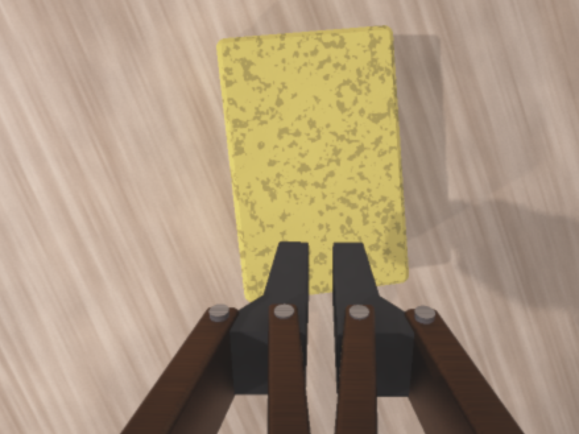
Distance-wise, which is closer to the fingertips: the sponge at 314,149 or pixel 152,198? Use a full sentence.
Between the sponge at 314,149 and pixel 152,198, the closer to the fingers is the sponge at 314,149.
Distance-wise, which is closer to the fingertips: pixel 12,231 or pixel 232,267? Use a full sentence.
Between pixel 12,231 and pixel 232,267, the closer to the fingers is pixel 232,267.
